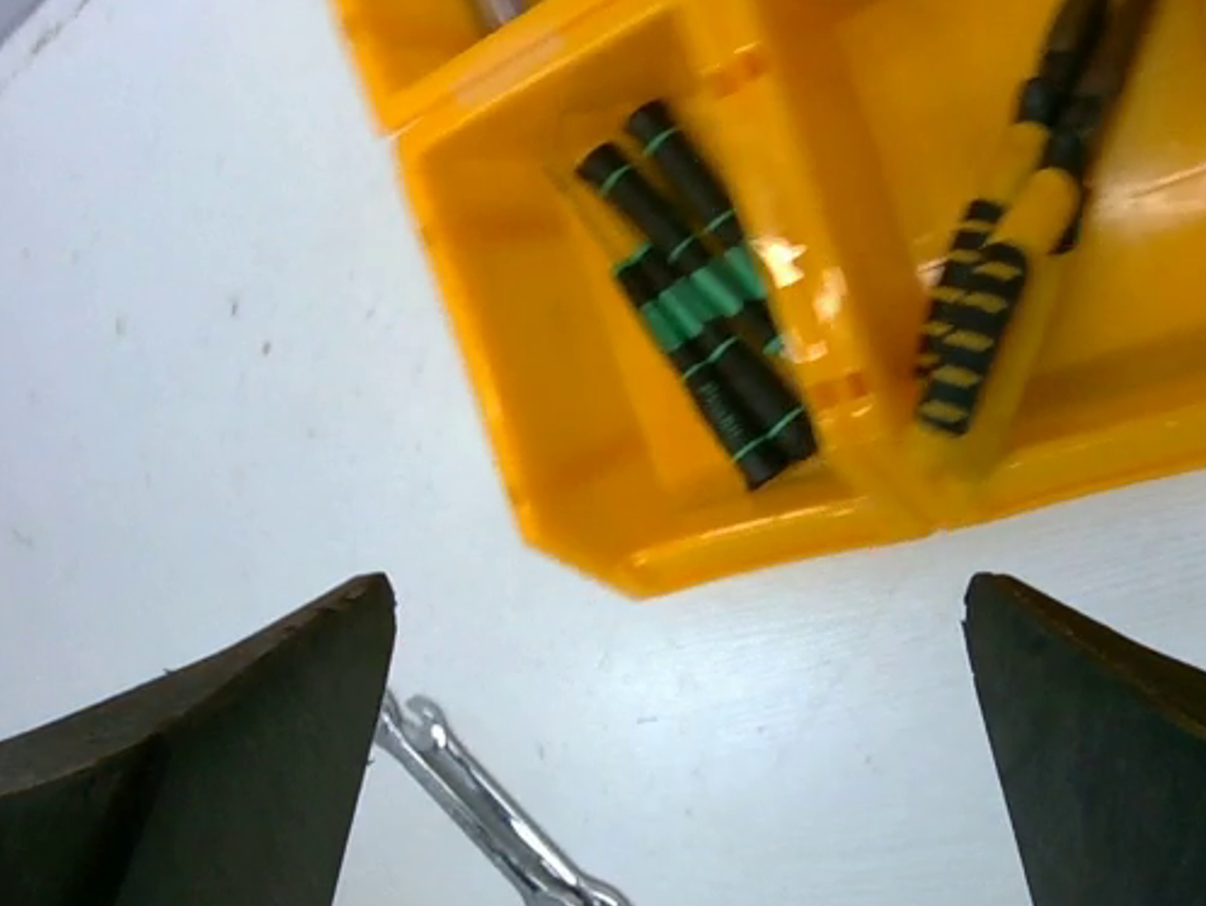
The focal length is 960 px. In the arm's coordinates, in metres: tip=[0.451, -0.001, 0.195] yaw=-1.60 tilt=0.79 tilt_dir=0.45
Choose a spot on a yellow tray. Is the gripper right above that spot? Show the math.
Yellow tray: pixel (834, 15)
Spot straight below the gripper: (875, 461)
Offset right in the image ≈ -0.030 m
Offset up in the image ≈ 0.135 m
Image right, in the arm's axes = (cos(yaw), sin(yaw)) = (cos(-1.60), sin(-1.60)) = (-0.029, -1.000)
Image up, in the arm's axes = (-sin(yaw), cos(yaw)) = (1.000, -0.029)
Move = offset right × image right + offset up × image up = -0.030 × (-0.029, -1.000) + 0.135 × (1.000, -0.029) = (0.136, 0.026) m
Target = tip + move = (0.451, -0.001) + (0.136, 0.026) = (0.587, 0.025) m
Distance to move = √(0.136² + 0.026²) = 0.138 m
Lined up (within 0.02 m)? 0.138 ≥ 0.02, so no
